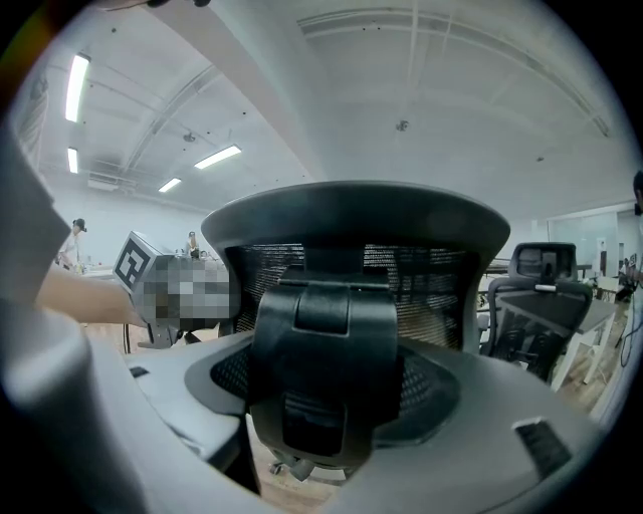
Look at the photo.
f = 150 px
(1) What is the distance between the surface at <229, 164> and the surface at <309, 169>, measured point to point (centimeters)? Return JSON.
Solution: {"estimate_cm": 312}
(2) Camera-to-surface at <229, 164> range (centimeters)? Return JSON.
Solution: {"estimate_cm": 331}
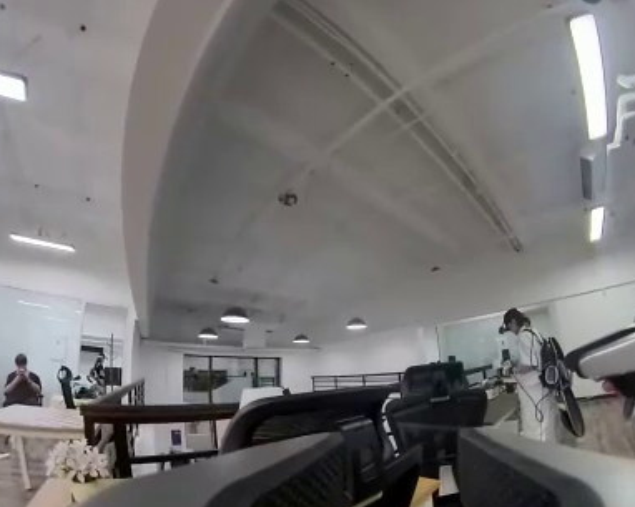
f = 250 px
(3) What is the distance between the surface at <321, 273> and the surface at <484, 140>, measured point to point (centimeters)? Return JSON.
Solution: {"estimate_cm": 408}
(4) Camera-to-surface at <321, 273> range (centimeters)? Return JSON.
Solution: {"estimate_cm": 559}
